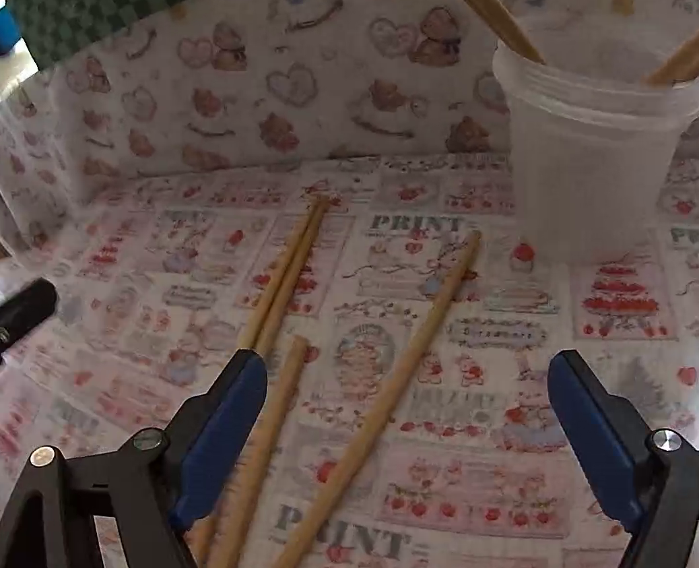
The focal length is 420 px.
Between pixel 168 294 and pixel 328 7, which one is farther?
pixel 168 294

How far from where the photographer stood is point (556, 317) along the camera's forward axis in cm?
17.3

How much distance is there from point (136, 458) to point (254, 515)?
0.335ft

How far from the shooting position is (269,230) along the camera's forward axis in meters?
0.26

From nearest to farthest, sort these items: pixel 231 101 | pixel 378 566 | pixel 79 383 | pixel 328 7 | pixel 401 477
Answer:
pixel 378 566 → pixel 401 477 → pixel 328 7 → pixel 79 383 → pixel 231 101

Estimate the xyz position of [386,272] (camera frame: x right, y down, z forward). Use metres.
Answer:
(0.019, -0.006, 0.215)

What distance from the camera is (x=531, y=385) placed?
0.16 meters

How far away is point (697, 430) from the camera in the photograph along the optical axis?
0.12m

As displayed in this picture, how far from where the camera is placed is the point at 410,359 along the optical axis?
0.18 m

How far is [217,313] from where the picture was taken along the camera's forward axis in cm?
22.6

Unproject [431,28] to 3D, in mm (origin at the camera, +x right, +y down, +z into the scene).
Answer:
(41, -139, 191)

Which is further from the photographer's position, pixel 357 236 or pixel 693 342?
pixel 357 236

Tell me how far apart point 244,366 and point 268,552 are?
0.10 metres

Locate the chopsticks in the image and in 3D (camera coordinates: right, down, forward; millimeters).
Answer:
(401, 381), at (22, 42, 175)

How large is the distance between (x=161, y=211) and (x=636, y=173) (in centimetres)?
32.1

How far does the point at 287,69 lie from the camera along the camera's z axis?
0.23 metres

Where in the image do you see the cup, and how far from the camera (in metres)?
(592, 166), 0.136 metres

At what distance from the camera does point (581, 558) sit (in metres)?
0.11

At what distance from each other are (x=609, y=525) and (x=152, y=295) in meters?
0.27
